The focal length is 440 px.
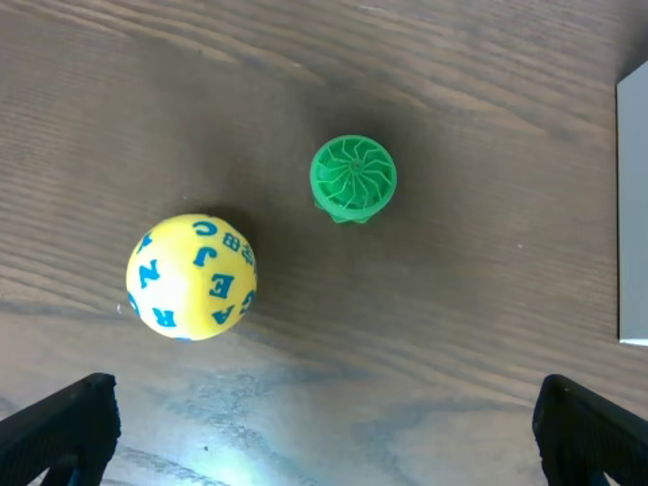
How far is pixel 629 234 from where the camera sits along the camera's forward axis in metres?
0.276

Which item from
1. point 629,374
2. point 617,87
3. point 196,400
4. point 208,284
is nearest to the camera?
point 208,284

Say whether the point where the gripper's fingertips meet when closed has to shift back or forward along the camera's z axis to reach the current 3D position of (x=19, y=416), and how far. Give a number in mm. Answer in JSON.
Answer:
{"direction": "back", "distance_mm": 24}

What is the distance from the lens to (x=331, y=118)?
29.5 cm

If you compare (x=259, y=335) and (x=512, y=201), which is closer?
(x=259, y=335)

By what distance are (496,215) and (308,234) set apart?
0.125m

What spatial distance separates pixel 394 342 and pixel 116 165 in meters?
0.206

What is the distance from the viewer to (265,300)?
0.873 ft

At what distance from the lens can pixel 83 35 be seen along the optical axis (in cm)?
29.3

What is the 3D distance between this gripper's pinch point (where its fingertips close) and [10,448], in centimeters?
5.5

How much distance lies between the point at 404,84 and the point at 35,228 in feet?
0.840

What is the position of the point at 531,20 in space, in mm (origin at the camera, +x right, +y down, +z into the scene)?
(154, -166, 326)

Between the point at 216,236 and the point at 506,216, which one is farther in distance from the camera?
the point at 506,216

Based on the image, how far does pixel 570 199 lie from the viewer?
0.297 metres

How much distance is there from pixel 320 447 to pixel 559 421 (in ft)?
0.624

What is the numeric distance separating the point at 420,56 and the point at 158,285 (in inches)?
9.33

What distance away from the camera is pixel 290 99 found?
29.6 centimetres

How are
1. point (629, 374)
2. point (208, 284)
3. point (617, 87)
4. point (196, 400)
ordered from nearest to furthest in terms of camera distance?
point (208, 284) → point (196, 400) → point (629, 374) → point (617, 87)

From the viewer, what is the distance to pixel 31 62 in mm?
286

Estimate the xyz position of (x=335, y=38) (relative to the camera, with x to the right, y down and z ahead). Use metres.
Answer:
(0.008, -0.144, 0.309)

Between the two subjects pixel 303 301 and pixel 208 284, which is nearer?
pixel 208 284

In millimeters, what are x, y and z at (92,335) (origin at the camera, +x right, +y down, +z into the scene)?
(-135, 54, 253)

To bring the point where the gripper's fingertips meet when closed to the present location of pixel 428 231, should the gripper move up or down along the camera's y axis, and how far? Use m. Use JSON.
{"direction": "up", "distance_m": 0.041}

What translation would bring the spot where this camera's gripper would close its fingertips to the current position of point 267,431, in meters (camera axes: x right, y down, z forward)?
(-0.031, 0.074, 0.155)

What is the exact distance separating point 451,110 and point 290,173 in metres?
0.121

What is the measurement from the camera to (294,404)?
0.255 metres

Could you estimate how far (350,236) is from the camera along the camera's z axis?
0.279m
